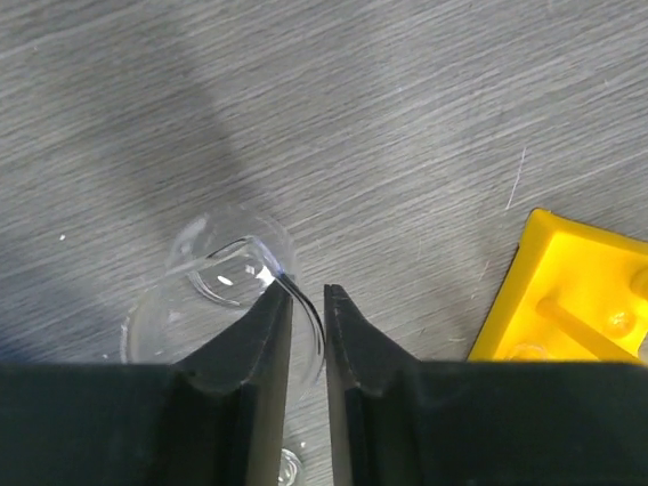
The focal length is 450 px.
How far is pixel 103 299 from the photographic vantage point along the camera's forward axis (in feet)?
0.622

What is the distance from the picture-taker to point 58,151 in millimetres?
166

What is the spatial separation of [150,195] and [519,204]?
0.519 feet

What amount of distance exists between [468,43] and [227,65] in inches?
3.65

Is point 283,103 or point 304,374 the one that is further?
point 304,374

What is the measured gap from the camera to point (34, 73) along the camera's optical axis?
0.156 m

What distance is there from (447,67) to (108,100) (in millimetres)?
130

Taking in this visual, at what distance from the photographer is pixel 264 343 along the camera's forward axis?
0.091 meters

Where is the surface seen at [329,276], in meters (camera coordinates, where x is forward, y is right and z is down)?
(0.200, 0.002, 0.015)

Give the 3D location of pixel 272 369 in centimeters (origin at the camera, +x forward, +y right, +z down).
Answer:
(8.3, -1.0, 2.3)

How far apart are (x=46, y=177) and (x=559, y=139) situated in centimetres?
21.0

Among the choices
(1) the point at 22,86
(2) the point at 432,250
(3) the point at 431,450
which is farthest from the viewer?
(2) the point at 432,250

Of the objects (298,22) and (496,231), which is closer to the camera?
(298,22)

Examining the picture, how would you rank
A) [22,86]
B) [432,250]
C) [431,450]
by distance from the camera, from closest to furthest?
1. [431,450]
2. [22,86]
3. [432,250]

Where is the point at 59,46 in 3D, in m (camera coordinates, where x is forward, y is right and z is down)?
(0.154, -0.094, -0.070)

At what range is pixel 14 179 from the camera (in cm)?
16.8

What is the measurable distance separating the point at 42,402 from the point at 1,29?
17.2 centimetres

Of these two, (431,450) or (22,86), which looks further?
(22,86)

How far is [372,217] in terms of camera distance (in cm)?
19.3

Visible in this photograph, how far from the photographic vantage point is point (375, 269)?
7.94 inches

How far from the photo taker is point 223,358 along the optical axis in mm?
82

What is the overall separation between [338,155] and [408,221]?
0.142ft

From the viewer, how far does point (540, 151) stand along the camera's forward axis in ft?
0.630
